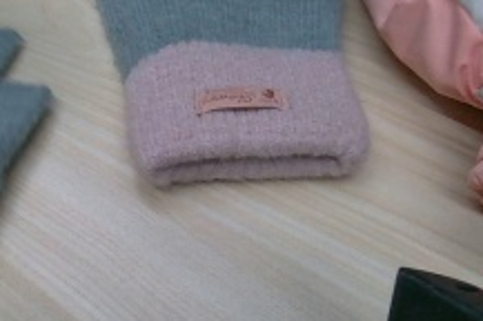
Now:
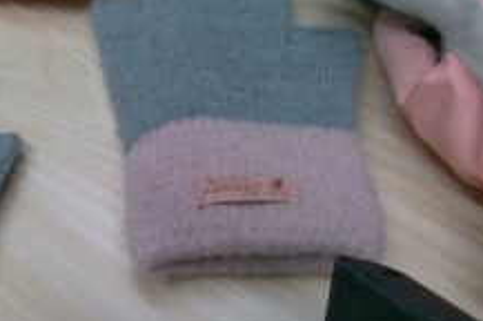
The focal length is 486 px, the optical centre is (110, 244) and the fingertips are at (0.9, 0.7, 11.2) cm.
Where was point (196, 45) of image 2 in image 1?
out of view
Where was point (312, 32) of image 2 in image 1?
out of view
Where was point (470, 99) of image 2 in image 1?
[444, 12]
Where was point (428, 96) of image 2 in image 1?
[406, 16]
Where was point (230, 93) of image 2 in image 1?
[222, 21]
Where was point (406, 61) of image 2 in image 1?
out of view
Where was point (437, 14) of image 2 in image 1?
out of view
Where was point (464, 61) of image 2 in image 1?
out of view
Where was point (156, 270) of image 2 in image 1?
[158, 174]
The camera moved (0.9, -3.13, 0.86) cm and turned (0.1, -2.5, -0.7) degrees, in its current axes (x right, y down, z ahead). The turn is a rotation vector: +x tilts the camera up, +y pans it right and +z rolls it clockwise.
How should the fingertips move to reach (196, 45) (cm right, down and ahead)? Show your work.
In image 1: out of view, so can't triangulate
Depth by eye ≈ 20.1 cm
Right of the camera = (x − centre x) × depth ÷ focal length = (196 − 110) × 20.1 ÷ 486 = 3.6 cm
Down from the camera = (y − centre y) × depth ÷ focal length = (45 − 244) × 20.1 ÷ 486 = -8.2 cm
From the fingertips = (right, down, depth) − fingertips = (3.6, -8.2, 20.1) − (0.9, 0.7, 11.2) = (2.7, -8.9, 8.9) cm
If I closed now, would that point be between the fingertips? no
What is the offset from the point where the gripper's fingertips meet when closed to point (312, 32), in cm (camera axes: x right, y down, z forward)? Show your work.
In image 1: out of view, so can't triangulate
Depth by eye ≈ 20.6 cm
Right of the camera ≈ 8.7 cm
Down from the camera ≈ -9.1 cm
From the fingertips = (right, down, depth) − fingertips = (8.7, -9.1, 20.6) − (0.9, 0.7, 11.2) = (7.8, -9.8, 9.4) cm
If I closed now, would that point be between the fingertips? no
